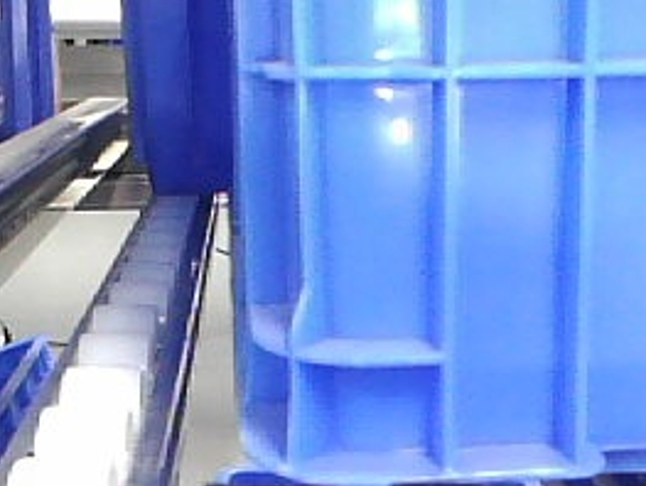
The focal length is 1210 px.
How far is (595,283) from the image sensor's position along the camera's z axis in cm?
25.3

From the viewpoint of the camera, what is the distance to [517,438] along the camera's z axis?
26.2cm

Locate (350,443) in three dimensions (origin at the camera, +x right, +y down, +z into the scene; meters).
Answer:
(0.006, 0.043, 0.263)

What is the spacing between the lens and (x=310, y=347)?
10.00 inches

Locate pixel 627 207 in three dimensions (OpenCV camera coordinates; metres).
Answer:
(0.063, -0.007, 0.248)

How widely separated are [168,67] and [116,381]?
13.90 inches

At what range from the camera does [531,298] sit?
0.253 m

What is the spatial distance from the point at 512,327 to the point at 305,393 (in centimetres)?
4.6

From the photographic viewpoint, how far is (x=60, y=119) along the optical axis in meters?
0.800

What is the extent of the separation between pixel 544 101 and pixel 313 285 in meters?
0.060

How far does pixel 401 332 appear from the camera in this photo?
25.5 centimetres

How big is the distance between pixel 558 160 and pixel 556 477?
7.0 centimetres

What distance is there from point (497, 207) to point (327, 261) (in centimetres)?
3.6

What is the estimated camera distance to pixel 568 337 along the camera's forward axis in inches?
9.98

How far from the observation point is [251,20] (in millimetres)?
247

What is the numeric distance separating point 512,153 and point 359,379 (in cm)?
5.8

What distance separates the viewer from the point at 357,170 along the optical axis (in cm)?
24.4

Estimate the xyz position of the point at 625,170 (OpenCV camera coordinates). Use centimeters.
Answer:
(6.1, -1.5, 24.6)
